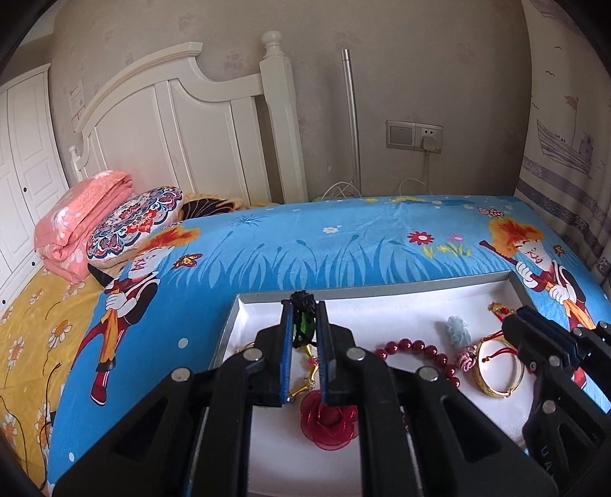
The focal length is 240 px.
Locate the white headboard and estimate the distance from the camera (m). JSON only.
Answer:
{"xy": [183, 126], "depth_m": 0.685}

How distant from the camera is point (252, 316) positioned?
8.38 inches

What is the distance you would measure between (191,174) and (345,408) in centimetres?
91.2

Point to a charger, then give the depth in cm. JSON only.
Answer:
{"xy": [429, 143], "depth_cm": 59.1}

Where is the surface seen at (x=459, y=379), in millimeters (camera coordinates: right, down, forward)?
(127, 105, 142)

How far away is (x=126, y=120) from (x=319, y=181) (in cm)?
90.7

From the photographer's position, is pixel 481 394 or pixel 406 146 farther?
pixel 406 146

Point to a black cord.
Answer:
(303, 330)

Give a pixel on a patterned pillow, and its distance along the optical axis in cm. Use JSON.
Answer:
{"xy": [134, 226], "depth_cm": 50.1}

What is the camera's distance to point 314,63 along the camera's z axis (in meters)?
0.531

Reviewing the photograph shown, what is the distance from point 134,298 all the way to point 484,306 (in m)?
0.433

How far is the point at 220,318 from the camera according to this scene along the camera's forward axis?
0.233 metres

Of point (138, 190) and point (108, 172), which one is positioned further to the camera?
point (138, 190)

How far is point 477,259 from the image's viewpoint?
0.251 meters

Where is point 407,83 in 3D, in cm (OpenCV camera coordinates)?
(29.6, -48.4, 50.5)

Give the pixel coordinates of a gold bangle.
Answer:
(498,367)

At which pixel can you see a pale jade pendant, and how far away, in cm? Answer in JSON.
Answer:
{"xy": [456, 331], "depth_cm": 16.7}

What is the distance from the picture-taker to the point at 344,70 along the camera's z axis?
18.33 inches

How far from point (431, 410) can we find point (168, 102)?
0.988 meters

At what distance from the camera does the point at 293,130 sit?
0.630 m

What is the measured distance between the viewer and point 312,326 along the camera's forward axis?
0.113 metres

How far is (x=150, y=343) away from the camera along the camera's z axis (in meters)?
0.209

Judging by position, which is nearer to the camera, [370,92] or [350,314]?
[350,314]
